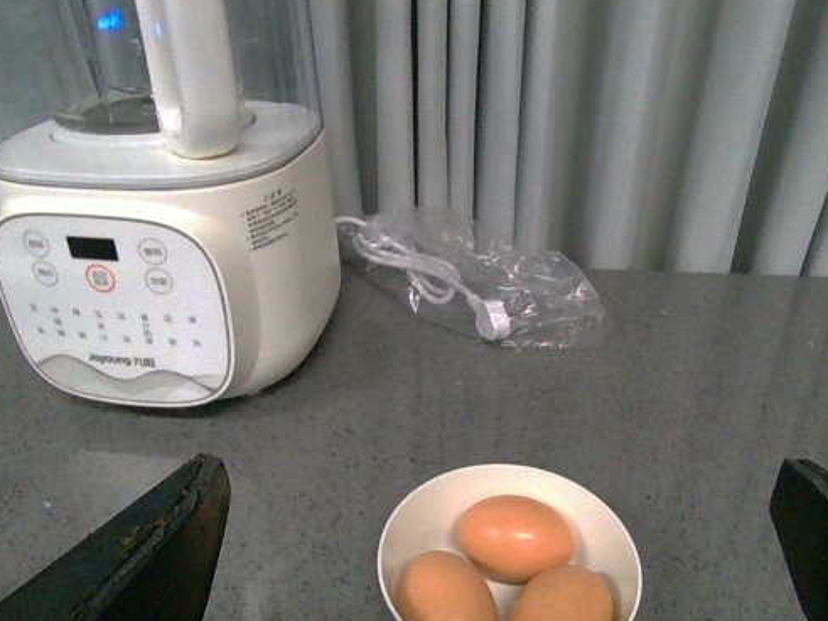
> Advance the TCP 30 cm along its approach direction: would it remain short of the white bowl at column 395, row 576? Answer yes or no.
No
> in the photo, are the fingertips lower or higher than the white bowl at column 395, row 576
Higher
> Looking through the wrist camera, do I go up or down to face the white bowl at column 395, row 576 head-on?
down
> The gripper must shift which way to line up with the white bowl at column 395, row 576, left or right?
left
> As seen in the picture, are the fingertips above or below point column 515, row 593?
Above
